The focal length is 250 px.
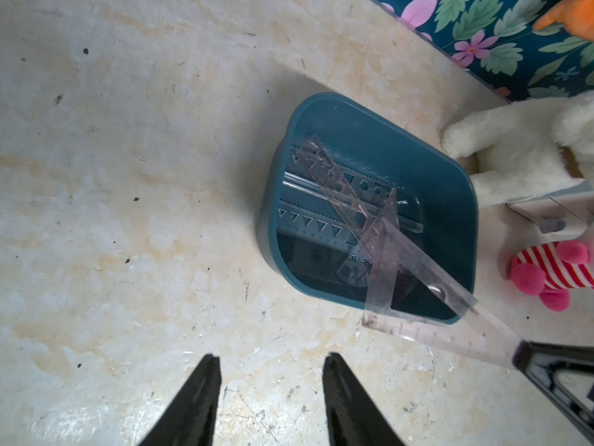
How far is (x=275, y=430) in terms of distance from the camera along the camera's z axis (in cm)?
23.7

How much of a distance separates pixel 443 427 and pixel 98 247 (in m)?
0.447

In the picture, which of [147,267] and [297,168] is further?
[297,168]

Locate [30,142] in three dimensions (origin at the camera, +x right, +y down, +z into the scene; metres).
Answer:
(-0.203, -0.058, 0.172)

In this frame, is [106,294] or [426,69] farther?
[426,69]

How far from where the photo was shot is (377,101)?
1.136 feet

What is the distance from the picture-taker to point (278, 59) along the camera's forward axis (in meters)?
0.281

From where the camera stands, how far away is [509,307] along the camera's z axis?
1.411ft

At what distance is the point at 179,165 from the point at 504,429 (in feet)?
1.854

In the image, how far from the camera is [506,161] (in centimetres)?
35.0

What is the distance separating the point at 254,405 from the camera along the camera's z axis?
23.0 centimetres

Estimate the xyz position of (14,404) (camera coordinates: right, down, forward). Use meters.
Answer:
(-0.196, 0.118, 0.155)

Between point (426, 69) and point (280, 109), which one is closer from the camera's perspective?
point (280, 109)

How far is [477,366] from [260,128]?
43.4 centimetres

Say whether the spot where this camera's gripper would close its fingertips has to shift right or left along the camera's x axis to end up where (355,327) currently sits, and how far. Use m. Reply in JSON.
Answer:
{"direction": "right", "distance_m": 0.074}

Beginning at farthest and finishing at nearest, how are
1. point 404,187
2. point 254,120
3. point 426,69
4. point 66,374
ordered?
point 426,69, point 404,187, point 254,120, point 66,374

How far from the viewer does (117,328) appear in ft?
0.614

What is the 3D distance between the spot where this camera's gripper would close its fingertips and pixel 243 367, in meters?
0.160

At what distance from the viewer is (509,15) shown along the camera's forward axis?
38.6cm

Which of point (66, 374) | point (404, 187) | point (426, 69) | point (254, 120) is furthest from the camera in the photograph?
point (426, 69)

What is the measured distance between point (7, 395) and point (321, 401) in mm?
257

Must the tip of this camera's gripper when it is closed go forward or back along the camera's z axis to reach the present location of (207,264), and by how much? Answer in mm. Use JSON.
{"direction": "forward", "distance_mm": 128}

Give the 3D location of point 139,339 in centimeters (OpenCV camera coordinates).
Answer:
(-12.9, 9.0, 19.3)

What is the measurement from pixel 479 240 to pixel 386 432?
43.4cm

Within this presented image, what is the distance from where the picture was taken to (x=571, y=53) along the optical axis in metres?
0.426

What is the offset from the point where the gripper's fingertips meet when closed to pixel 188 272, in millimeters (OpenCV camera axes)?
(-90, -9, 120)
